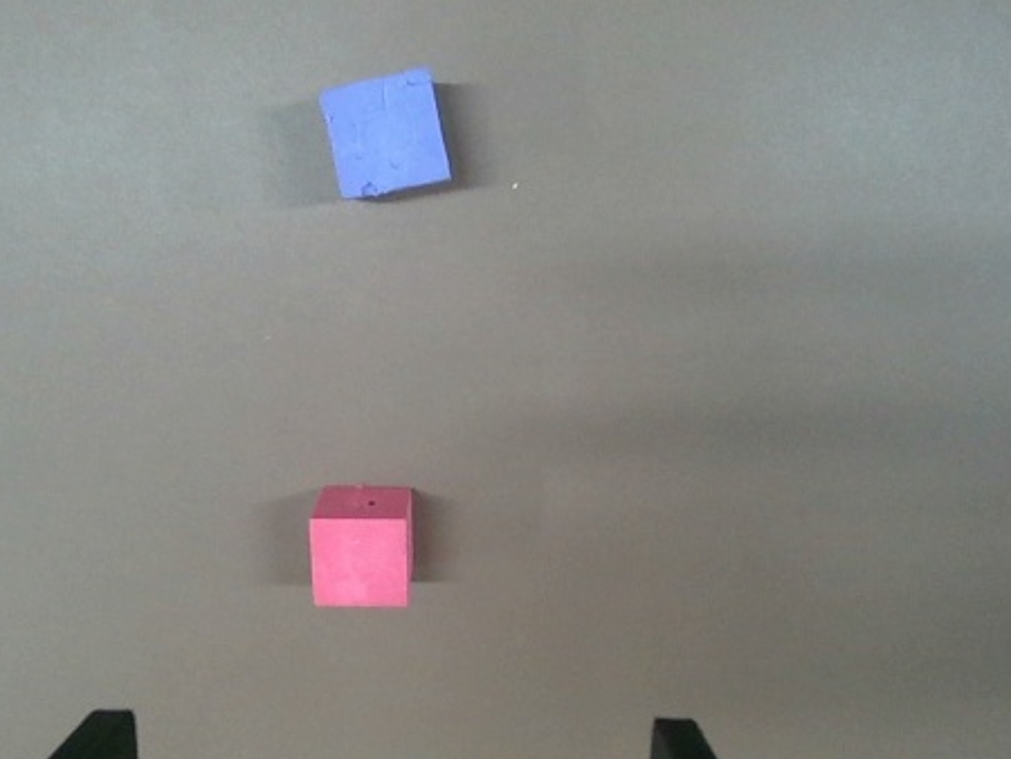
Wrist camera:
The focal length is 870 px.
The breadth of the pinkish-red cube is about 61 mm.
From the viewpoint of this photo, the pinkish-red cube is 534 mm away.
